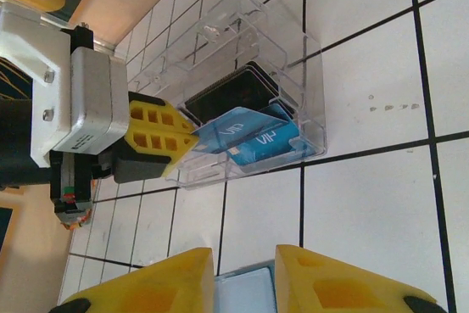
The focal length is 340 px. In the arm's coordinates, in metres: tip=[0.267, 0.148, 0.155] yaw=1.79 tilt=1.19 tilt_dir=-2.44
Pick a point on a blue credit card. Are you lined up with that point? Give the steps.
Blue credit card: pixel (270, 144)
Where the gripper would land if lowered straight down: (448, 288)
Offset right in the picture: about -0.094 m
Offset up in the picture: about 0.115 m
Picture right, in the arm's axes = (cos(yaw), sin(yaw)) = (cos(1.79), sin(1.79)) = (-0.217, 0.976)
Picture up, in the arm's axes = (-sin(yaw), cos(yaw)) = (-0.976, -0.217)
Move = offset right * picture right + offset up * picture up = -0.094 * (-0.217, 0.976) + 0.115 * (-0.976, -0.217) = (-0.092, -0.117) m
New position = tip + move = (0.267, 0.148) + (-0.092, -0.117) = (0.175, 0.031) m
Distance to move = sqrt((-0.092)^2 + (-0.117)^2) = 0.149 m
Lined up (within 0.02 m)? 0.149 >= 0.02, so no
